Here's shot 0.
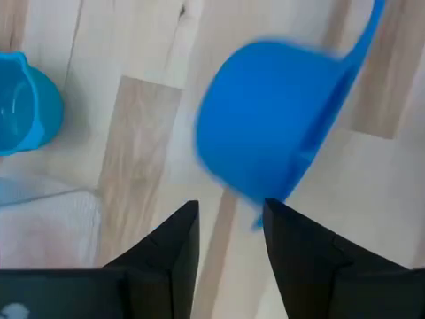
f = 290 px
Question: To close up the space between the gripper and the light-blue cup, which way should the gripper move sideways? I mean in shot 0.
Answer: left

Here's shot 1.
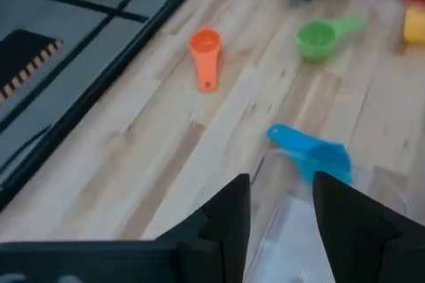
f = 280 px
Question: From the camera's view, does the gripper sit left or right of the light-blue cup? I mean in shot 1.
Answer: left

